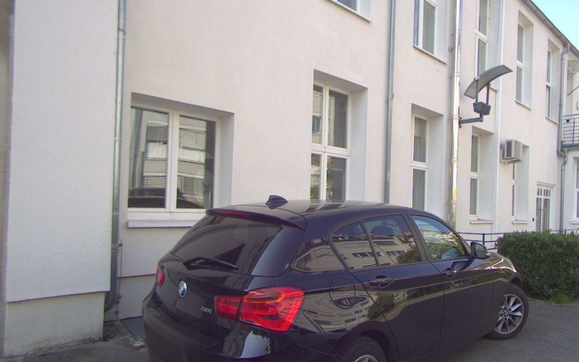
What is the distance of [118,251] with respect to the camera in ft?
14.0

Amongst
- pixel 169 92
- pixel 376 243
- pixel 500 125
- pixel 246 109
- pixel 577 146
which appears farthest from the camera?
pixel 577 146

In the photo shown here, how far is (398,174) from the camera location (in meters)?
7.68

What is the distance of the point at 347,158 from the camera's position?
23.8 feet

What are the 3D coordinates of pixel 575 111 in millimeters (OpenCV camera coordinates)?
(13838, -3210, 17866)

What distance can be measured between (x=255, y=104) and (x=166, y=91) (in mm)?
1274

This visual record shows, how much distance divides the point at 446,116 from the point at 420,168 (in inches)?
52.0

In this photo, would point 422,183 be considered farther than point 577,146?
No

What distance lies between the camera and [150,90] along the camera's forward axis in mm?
4568

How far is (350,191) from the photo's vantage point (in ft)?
23.5

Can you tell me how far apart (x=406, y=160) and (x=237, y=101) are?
4.76 metres

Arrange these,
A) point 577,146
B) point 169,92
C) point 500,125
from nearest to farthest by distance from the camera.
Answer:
point 169,92, point 500,125, point 577,146

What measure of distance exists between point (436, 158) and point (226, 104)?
222 inches

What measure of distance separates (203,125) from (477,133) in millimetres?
8335

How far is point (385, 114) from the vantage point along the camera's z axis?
7203mm

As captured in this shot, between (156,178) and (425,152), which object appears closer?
(156,178)

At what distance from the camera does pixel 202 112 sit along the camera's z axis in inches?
213

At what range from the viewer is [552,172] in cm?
1416

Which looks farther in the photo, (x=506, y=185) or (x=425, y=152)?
(x=506, y=185)

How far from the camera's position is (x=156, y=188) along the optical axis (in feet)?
16.2

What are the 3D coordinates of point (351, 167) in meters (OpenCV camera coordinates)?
(1.18, -0.25, 7.18)

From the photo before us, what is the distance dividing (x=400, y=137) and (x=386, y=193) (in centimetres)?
117

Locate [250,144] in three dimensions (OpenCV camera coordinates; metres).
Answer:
(-0.55, -0.49, 5.41)
